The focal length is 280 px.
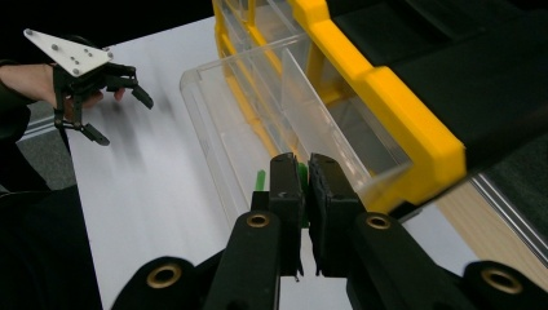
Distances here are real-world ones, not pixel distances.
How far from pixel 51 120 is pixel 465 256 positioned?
164.2cm

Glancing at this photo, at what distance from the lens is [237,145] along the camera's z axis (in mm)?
497

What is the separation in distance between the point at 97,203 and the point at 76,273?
0.434 ft

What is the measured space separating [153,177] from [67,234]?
0.653 feet

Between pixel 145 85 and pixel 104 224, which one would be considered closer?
pixel 104 224

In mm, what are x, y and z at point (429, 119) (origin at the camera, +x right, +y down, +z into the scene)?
(81, -18, 146)

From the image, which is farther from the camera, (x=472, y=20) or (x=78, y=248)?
(x=78, y=248)

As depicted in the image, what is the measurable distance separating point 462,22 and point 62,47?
44.2cm

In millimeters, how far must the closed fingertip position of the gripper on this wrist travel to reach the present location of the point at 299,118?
121

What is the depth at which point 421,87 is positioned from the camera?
0.157 meters

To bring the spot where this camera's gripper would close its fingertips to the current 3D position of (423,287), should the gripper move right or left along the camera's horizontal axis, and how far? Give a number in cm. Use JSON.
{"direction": "right", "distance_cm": 1.8}

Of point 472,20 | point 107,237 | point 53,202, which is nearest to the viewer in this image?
point 472,20

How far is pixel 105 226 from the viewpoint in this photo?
430mm

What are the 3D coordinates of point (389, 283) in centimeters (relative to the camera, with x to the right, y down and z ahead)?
(2.1, 2.4, 5.2)

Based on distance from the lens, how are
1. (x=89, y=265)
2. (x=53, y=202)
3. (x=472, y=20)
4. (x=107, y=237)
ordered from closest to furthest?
1. (x=472, y=20)
2. (x=107, y=237)
3. (x=89, y=265)
4. (x=53, y=202)

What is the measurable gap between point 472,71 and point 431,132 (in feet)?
0.182

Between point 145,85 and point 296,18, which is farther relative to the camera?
point 145,85

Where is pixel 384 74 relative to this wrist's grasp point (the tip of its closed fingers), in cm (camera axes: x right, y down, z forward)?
(5.5, -5.3, 4.9)

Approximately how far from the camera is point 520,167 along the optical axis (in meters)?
1.326

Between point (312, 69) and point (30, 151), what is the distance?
5.044 ft

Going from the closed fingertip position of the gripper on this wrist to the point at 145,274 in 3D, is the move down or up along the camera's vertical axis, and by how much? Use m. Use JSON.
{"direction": "down", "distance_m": 0.017}

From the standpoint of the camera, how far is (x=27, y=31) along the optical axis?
341 millimetres

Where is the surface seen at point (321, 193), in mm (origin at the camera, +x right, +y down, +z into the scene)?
(14, 11, 82)

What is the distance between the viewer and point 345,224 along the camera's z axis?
7.5cm

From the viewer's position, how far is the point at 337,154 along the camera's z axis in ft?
0.596

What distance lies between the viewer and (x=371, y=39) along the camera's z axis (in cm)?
18.6

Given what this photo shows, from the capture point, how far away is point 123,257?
0.408 m
